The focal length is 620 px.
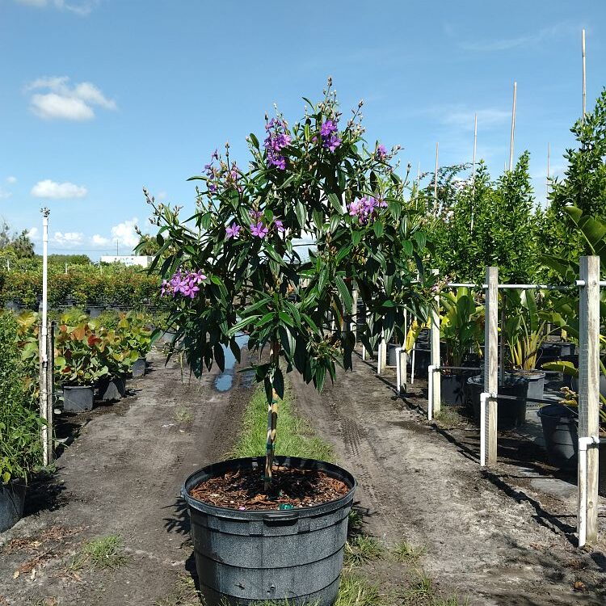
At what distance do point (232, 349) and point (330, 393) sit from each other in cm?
711

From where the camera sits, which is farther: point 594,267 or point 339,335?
point 594,267

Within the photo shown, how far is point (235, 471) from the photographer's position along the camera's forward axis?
13.3 feet

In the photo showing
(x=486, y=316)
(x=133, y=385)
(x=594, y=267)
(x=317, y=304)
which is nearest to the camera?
(x=317, y=304)

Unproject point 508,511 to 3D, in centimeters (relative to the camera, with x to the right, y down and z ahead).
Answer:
(168, 170, 504)

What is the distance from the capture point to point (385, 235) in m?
3.17

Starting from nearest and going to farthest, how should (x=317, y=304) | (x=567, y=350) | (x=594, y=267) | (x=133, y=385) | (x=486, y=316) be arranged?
(x=317, y=304), (x=594, y=267), (x=486, y=316), (x=133, y=385), (x=567, y=350)

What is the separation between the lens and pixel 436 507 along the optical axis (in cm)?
517

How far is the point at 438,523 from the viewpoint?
15.8 ft

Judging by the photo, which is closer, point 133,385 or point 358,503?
point 358,503

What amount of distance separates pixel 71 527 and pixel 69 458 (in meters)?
1.95

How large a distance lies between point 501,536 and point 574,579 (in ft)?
2.35

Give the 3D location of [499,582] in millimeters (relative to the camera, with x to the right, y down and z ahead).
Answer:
(1230, 1750, 3867)

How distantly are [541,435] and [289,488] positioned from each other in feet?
15.9

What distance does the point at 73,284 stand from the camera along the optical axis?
28.0 meters

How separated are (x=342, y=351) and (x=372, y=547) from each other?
63.1 inches

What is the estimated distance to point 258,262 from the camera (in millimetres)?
3170

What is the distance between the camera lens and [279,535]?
3.14 m

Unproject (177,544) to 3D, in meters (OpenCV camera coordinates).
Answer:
(-0.91, 1.75, 4.48)

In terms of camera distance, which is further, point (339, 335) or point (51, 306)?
point (51, 306)

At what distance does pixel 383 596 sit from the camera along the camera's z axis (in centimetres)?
364

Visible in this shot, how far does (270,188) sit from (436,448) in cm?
457

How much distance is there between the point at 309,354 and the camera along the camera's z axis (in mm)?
3156
